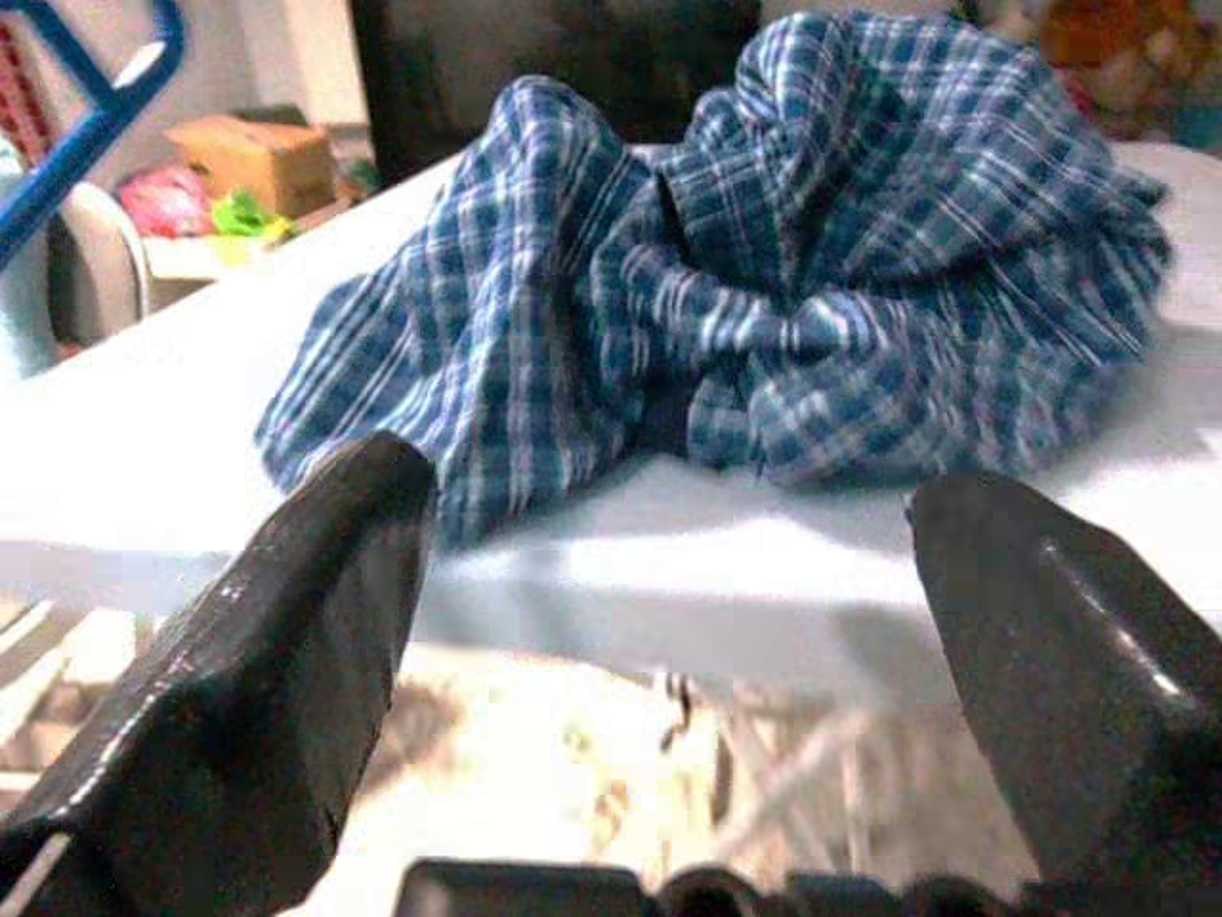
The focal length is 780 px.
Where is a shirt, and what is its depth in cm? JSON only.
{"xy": [766, 249], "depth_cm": 24.4}
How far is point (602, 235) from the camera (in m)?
0.245
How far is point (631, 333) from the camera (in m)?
0.235
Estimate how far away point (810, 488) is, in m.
0.227
